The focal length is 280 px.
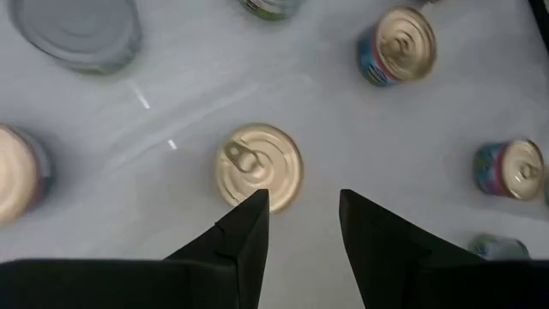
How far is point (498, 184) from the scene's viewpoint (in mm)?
374

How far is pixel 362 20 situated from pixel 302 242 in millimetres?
281

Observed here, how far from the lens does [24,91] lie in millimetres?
232

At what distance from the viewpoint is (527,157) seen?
1.250 feet

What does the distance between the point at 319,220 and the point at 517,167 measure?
291 mm

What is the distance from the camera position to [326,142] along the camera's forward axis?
0.326 metres

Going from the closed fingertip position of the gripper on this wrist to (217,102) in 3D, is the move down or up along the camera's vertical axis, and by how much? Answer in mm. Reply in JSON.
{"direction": "up", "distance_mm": 75}

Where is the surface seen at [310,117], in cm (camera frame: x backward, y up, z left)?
(-32.0, 4.6, -3.8)

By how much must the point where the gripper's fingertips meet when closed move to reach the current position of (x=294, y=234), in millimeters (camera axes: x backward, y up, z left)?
(-202, -68, -10)

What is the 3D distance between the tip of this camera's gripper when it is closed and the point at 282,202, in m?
0.151

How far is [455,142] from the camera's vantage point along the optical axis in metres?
0.394

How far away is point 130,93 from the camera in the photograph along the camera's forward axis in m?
0.259

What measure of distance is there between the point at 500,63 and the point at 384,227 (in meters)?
0.508

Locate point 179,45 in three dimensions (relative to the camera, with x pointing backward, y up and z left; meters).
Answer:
(-0.274, 0.110, 0.096)

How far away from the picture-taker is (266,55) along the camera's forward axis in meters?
0.304

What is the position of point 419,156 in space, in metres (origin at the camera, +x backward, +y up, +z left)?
(-0.372, 0.001, -0.193)

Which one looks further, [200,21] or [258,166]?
[200,21]

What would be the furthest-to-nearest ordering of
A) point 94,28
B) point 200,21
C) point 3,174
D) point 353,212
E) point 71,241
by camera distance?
point 200,21 > point 71,241 > point 94,28 > point 3,174 > point 353,212

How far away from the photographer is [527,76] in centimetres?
45.1

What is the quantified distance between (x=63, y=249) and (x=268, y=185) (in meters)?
0.188

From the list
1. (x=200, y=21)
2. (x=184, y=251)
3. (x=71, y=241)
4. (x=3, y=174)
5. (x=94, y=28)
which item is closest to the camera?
(x=184, y=251)

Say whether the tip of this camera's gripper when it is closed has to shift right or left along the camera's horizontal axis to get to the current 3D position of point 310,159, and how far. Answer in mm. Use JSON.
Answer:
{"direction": "right", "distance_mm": 28}

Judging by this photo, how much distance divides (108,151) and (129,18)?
0.384 feet

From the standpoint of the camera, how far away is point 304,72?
0.319 metres

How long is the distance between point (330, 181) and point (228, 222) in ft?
0.861

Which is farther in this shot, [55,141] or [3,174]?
[55,141]

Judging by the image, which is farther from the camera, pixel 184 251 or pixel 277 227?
pixel 277 227
